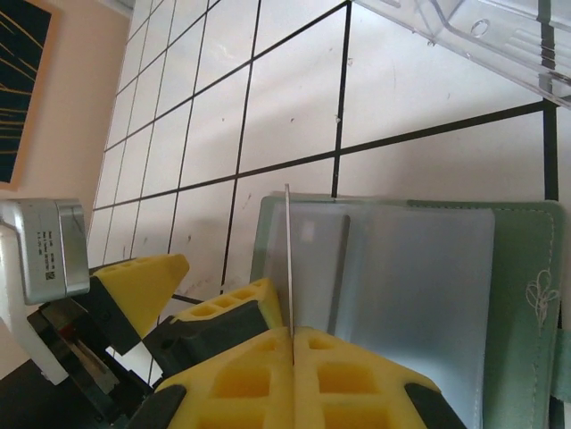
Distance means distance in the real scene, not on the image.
Straight-line distance, the spot at x=551, y=265 to the spot at x=268, y=68: 23 cm.
Of the pair the spot at x=268, y=68 and the spot at x=239, y=349, the one farther out is the spot at x=268, y=68.
Along the camera's viewing axis, the spot at x=302, y=68 is 24 cm out.
Of the spot at x=103, y=307 and the spot at x=454, y=220, the one nearer the lens is the spot at x=454, y=220.
Measured from the camera, the spot at x=551, y=265 is 12 cm away.
The range from the camera to the spot at x=319, y=156 is 21 cm.
The spot at x=454, y=220 lies at a distance from the spot at x=239, y=349 of about 11 cm.
The spot at x=302, y=68 and the spot at x=319, y=156 sit about 7 cm from each other.
